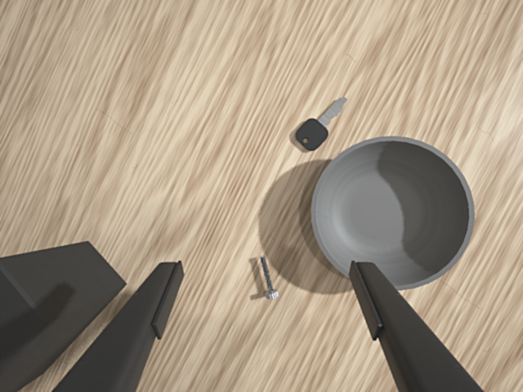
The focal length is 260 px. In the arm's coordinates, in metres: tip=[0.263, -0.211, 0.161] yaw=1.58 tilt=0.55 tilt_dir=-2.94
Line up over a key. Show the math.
Key: pixel (318, 127)
Where the gripper would land: (280, 235)
Error right in the picture ~ 0.029 m
Error up in the picture ~ 0.079 m
Picture right, in the arm's axes = (cos(yaw), sin(yaw)) = (cos(1.58), sin(1.58)) = (-0.009, 1.000)
Picture up, in the arm's axes = (-sin(yaw), cos(yaw)) = (-1.000, -0.009)
Move = error right * picture right + error up * picture up = 0.029 * (-0.009, 1.000) + 0.079 * (-1.000, -0.009) = (-0.079, 0.028) m
Target = tip + move = (0.263, -0.211) + (-0.079, 0.028) = (0.184, -0.183) m
Length of the move = sqrt((-0.079)**2 + 0.028**2) = 0.084 m
Lined up already (within 0.02 m)? 0.084 >= 0.02, so no
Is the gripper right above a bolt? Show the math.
Bolt: pixel (269, 283)
Where the gripper would land: (280, 235)
Error right in the picture ~ -0.007 m
Error up in the picture ~ -0.034 m
Picture right, in the arm's axes = (cos(yaw), sin(yaw)) = (cos(1.58), sin(1.58)) = (-0.009, 1.000)
Picture up, in the arm's axes = (-sin(yaw), cos(yaw)) = (-1.000, -0.009)
Move = error right * picture right + error up * picture up = -0.007 * (-0.009, 1.000) + (-0.034) * (-1.000, -0.009) = (0.034, -0.007) m
Target = tip + move = (0.263, -0.211) + (0.034, -0.007) = (0.297, -0.218) m
Length of the move = sqrt(0.034**2 + (-0.007)**2) = 0.035 m
Lined up (within 0.02 m)? 0.035 >= 0.02, so no
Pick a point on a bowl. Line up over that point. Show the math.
Bowl: pixel (394, 210)
Where the gripper would land: (280, 235)
Error right in the picture ~ 0.079 m
Error up in the picture ~ 0.019 m
Picture right, in the arm's axes = (cos(yaw), sin(yaw)) = (cos(1.58), sin(1.58)) = (-0.009, 1.000)
Picture up, in the arm's axes = (-sin(yaw), cos(yaw)) = (-1.000, -0.009)
Move = error right * picture right + error up * picture up = 0.079 * (-0.009, 1.000) + 0.019 * (-1.000, -0.009) = (-0.020, 0.079) m
Target = tip + move = (0.263, -0.211) + (-0.020, 0.079) = (0.243, -0.132) m
Length of the move = sqrt((-0.020)**2 + 0.079**2) = 0.081 m
Lined up already (within 0.02 m)? 0.081 >= 0.02, so no
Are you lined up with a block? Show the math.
Block: pixel (49, 306)
Where the gripper would land: (280, 235)
Error right in the picture ~ -0.127 m
Error up in the picture ~ -0.034 m
Picture right, in the arm's axes = (cos(yaw), sin(yaw)) = (cos(1.58), sin(1.58)) = (-0.009, 1.000)
Picture up, in the arm's axes = (-sin(yaw), cos(yaw)) = (-1.000, -0.009)
Move = error right * picture right + error up * picture up = -0.127 * (-0.009, 1.000) + (-0.034) * (-1.000, -0.009) = (0.035, -0.127) m
Target = tip + move = (0.263, -0.211) + (0.035, -0.127) = (0.298, -0.338) m
Length of the move = sqrt(0.035**2 + (-0.127)**2) = 0.132 m
Lined up (within 0.02 m)? 0.132 >= 0.02, so no
